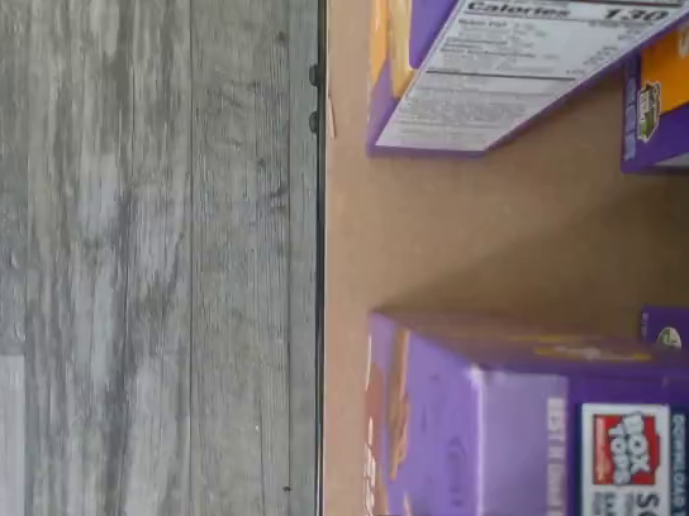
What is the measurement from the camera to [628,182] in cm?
31.2

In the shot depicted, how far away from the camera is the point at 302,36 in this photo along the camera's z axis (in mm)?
376

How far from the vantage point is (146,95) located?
37.1 cm

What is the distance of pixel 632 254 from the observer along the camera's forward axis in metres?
0.312

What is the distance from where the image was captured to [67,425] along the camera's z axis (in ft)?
1.199

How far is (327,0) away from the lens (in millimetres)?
313

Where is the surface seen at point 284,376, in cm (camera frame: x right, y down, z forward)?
(-2.9, 5.8, 37.2)

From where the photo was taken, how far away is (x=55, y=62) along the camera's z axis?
0.368 m

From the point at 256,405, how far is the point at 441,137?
0.174 m

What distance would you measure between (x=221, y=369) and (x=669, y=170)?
22.0 cm

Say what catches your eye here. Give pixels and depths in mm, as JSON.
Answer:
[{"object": "wooden board", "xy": [483, 235], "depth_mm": 310}, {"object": "grey floor", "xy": [128, 243], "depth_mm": 369}]

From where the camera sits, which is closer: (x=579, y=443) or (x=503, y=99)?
(x=579, y=443)

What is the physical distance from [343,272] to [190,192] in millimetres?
104

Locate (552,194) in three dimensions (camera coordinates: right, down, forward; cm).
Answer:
(8.6, -2.6, 31.1)

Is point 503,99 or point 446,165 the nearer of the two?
point 503,99

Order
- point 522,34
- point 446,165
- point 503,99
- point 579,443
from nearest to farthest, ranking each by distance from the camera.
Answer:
1. point 579,443
2. point 522,34
3. point 503,99
4. point 446,165

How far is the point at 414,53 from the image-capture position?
0.173 metres

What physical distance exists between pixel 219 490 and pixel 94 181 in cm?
15.9
